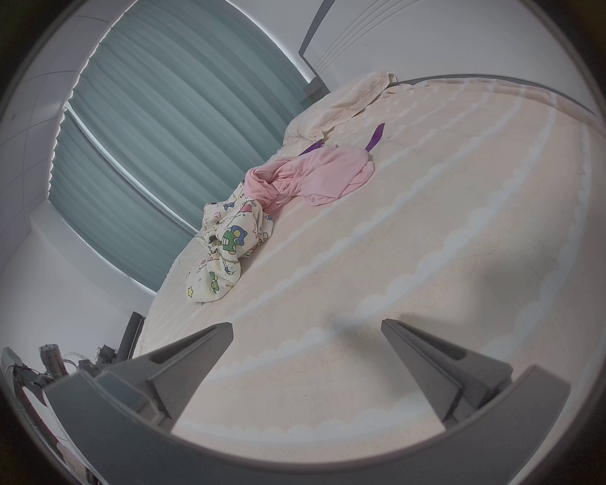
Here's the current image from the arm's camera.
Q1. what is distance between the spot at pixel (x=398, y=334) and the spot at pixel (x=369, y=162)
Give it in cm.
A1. 23.9 cm

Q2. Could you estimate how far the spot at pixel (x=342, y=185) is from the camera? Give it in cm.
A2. 23.4 cm

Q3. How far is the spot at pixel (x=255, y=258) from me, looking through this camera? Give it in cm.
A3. 29.0 cm

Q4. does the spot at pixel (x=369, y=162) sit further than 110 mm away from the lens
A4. Yes

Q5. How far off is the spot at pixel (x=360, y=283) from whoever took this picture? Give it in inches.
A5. 5.5 in

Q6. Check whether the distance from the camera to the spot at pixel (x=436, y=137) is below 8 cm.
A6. No

